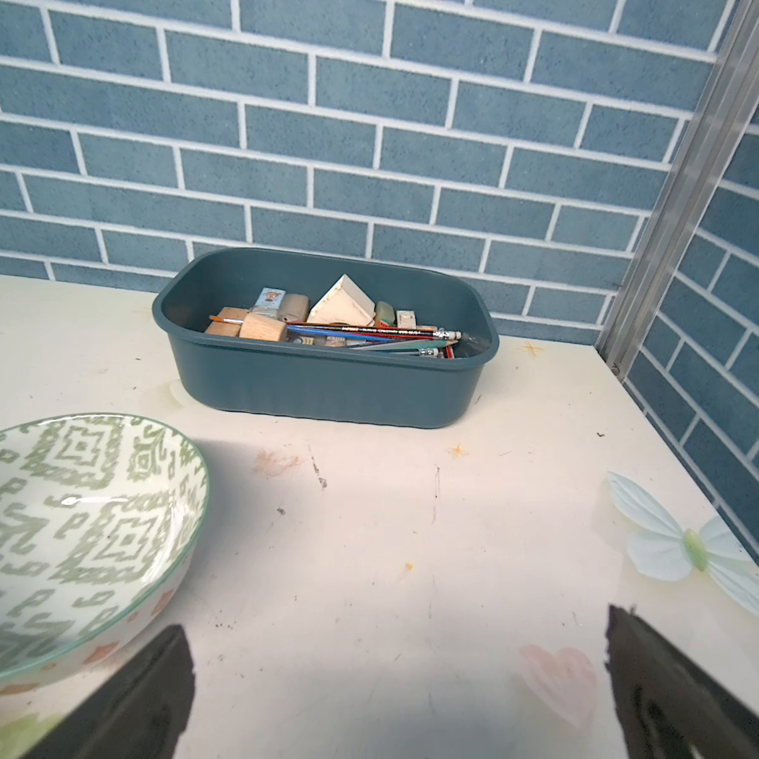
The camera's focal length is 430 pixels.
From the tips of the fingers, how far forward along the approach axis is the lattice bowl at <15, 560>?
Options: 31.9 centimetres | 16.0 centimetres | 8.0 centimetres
8.0 centimetres
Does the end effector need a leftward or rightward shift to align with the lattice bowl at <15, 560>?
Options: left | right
left
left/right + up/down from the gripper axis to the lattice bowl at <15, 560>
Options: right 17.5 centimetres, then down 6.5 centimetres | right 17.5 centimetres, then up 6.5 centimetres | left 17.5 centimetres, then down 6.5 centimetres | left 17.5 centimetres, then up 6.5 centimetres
left 17.5 centimetres, then down 6.5 centimetres
